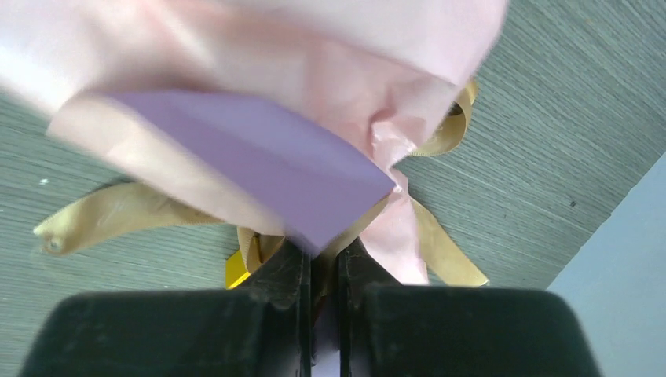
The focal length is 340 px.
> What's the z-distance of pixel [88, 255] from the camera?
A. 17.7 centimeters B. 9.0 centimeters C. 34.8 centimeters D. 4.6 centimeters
A. 17.7 centimeters
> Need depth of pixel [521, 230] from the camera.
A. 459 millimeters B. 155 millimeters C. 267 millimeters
C. 267 millimeters
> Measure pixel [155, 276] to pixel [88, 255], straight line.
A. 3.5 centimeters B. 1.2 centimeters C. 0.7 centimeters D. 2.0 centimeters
A. 3.5 centimeters
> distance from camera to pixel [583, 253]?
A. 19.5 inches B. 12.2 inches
B. 12.2 inches
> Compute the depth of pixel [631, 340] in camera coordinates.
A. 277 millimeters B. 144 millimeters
A. 277 millimeters
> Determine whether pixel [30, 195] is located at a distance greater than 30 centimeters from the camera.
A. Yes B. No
B. No
